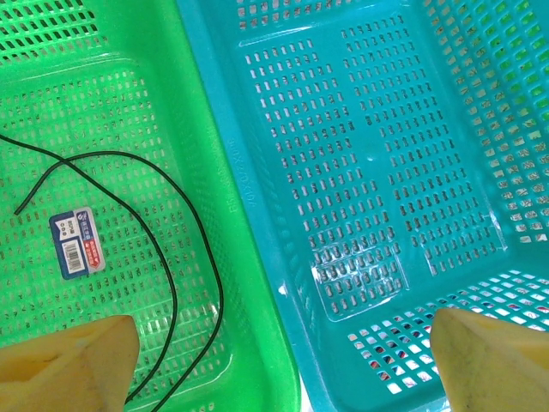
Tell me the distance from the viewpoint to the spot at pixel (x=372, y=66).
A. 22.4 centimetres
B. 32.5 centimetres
B
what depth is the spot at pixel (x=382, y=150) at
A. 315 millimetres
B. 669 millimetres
A
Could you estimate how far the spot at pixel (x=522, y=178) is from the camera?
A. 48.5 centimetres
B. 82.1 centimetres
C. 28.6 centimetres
C
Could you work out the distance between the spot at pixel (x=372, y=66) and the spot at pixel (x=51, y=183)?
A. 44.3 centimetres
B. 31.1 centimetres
B
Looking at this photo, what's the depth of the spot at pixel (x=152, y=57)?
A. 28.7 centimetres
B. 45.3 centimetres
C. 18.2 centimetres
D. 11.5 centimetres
A
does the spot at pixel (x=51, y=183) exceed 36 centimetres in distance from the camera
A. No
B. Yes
A
